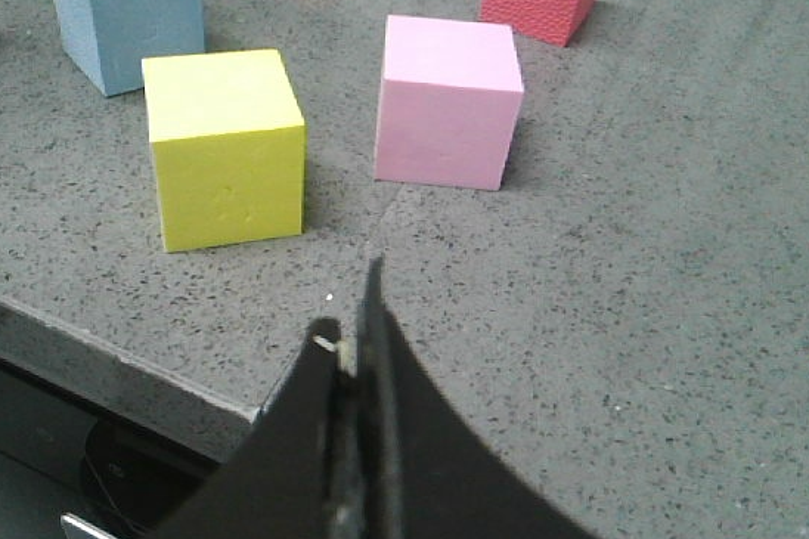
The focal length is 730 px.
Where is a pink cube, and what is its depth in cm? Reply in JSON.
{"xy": [452, 79], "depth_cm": 32.5}
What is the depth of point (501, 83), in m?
0.32
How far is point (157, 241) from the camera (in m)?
0.32
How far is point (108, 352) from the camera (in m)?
0.28
